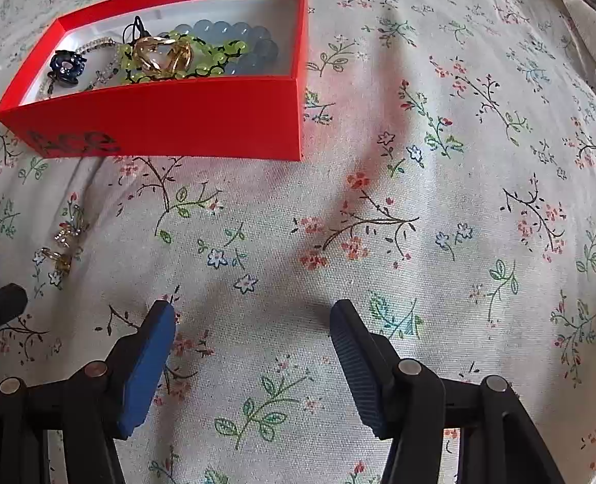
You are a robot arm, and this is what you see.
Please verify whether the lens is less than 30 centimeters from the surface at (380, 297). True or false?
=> true
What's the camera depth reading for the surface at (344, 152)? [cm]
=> around 15.6 centimeters
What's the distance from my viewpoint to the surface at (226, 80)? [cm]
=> around 10.0 centimeters
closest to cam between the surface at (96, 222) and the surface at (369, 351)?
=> the surface at (369, 351)
